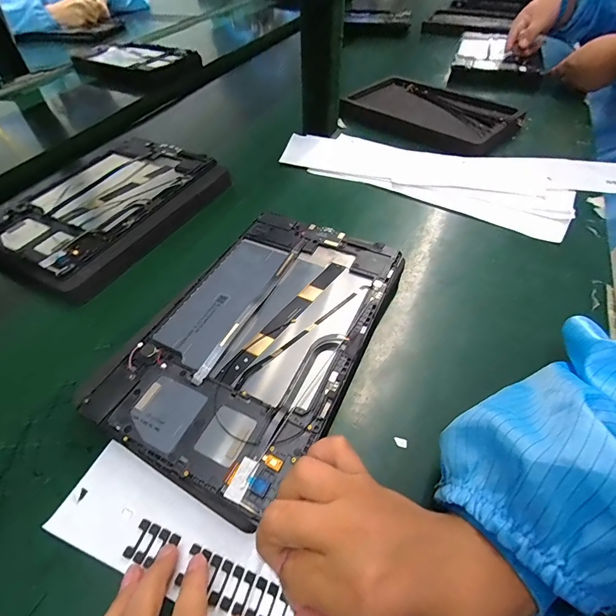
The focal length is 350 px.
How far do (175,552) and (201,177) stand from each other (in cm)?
38.6

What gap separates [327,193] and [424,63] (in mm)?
528

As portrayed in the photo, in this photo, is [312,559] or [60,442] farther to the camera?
[60,442]

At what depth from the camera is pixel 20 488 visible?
8.68 inches

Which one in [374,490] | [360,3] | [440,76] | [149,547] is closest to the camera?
[374,490]

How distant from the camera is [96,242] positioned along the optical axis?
34.8 centimetres

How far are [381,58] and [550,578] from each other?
92.8 centimetres

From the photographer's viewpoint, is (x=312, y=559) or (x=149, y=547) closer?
(x=312, y=559)

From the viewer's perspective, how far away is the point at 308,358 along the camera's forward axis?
0.823 feet

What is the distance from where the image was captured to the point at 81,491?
0.721 ft

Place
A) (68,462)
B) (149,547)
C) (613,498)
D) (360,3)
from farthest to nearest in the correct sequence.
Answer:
(360,3)
(68,462)
(149,547)
(613,498)

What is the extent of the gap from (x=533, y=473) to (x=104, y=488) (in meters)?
0.242

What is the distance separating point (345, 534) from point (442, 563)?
0.043 meters

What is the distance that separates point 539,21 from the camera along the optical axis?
0.612 meters

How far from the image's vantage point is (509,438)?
0.167 metres

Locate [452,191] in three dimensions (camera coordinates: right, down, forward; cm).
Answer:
(17.7, -14.3, 42.6)

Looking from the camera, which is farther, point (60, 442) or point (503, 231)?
point (503, 231)

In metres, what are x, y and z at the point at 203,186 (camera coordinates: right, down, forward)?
(-0.127, -0.148, 0.421)

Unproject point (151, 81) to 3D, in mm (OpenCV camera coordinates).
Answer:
(-302, -437, 668)

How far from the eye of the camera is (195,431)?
0.717ft

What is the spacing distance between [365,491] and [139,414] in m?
0.150

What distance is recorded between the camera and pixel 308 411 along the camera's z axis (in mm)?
223

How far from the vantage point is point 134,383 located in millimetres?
238
